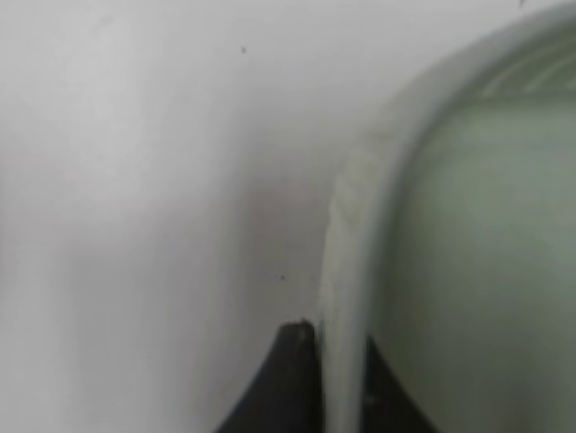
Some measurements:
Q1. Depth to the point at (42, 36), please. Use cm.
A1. 20.3 cm.

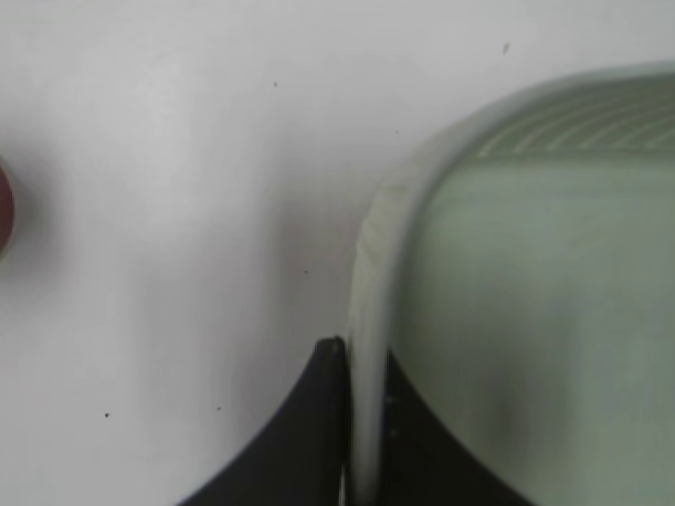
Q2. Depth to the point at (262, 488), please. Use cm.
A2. 6.8 cm.

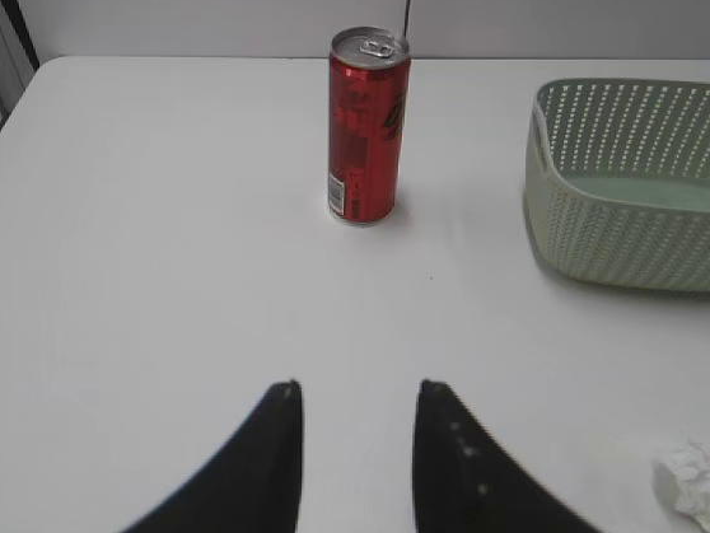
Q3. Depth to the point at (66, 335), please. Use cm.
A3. 44.1 cm.

